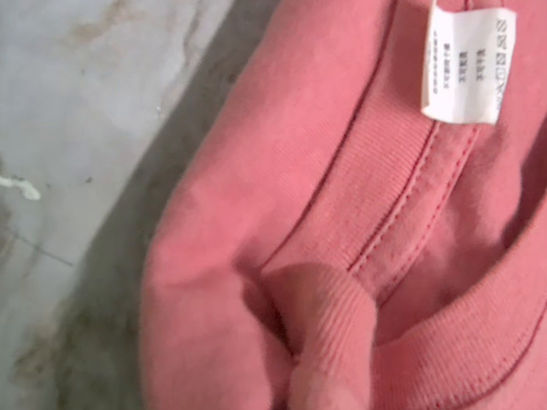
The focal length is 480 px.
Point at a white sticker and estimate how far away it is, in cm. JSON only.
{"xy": [470, 40], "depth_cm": 11.1}
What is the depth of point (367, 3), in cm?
11.0
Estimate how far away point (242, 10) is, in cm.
12.1
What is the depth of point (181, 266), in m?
0.09
